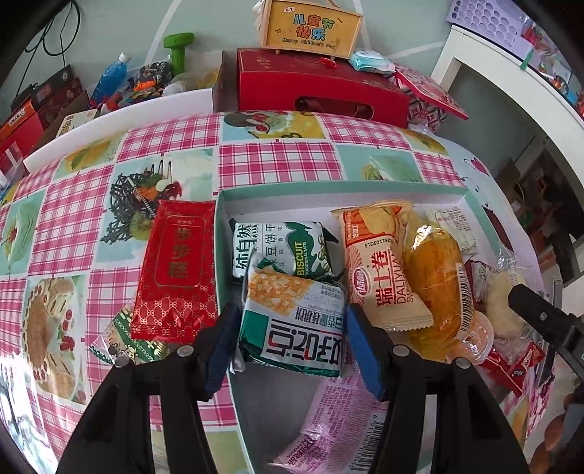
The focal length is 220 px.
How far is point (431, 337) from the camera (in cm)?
11.2
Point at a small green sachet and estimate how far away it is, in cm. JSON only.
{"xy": [120, 335], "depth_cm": 10.6}
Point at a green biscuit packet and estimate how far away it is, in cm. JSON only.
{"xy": [281, 247], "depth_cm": 14.1}
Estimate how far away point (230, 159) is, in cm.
20.2
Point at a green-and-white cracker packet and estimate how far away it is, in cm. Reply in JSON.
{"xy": [296, 328], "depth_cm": 10.2}
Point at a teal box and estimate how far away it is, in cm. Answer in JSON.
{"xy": [365, 188], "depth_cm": 18.6}
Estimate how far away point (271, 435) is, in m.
0.107
